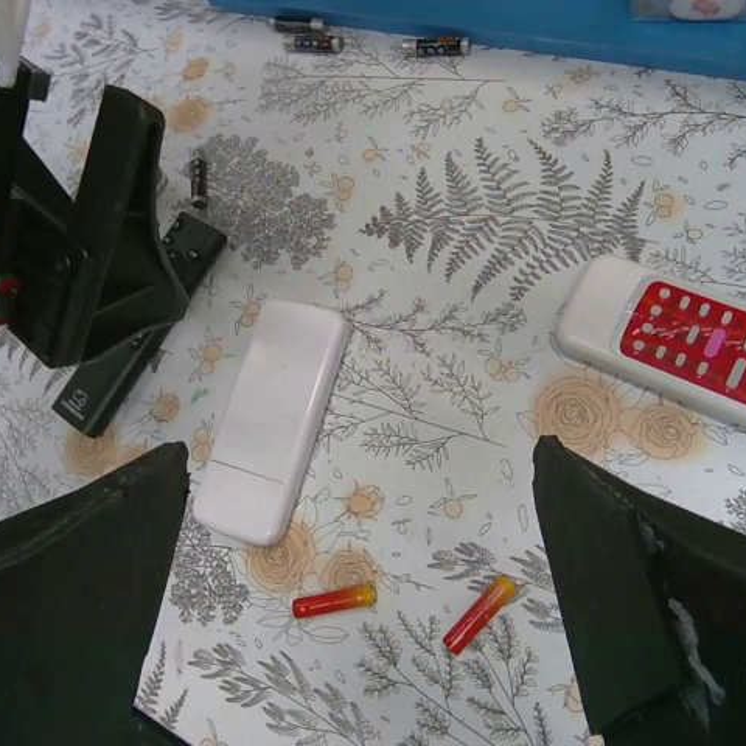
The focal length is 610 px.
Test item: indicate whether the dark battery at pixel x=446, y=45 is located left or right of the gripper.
right

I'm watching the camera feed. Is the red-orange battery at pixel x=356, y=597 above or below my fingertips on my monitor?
Below.

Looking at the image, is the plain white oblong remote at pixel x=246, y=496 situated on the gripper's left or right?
left

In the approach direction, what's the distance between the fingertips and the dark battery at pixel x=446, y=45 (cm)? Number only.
32

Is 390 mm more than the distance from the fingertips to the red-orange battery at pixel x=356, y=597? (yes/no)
Yes.

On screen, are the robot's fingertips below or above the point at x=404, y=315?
Below.

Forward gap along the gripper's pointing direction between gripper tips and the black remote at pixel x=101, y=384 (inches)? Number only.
6

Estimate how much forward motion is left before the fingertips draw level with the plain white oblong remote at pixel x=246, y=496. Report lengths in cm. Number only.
8

